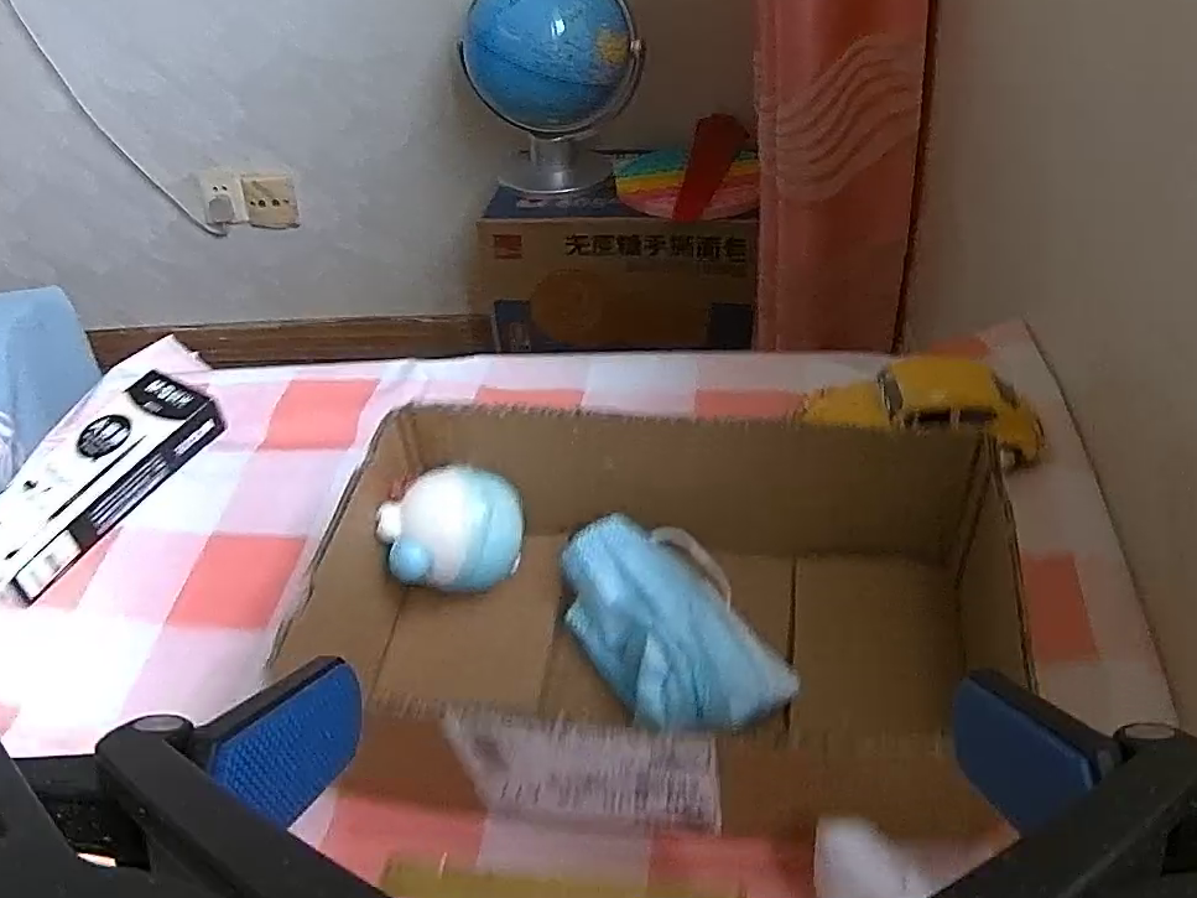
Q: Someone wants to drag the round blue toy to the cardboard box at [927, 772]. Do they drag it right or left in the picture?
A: right
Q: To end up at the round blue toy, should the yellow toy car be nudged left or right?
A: left
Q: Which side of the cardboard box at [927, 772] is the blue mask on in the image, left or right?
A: left
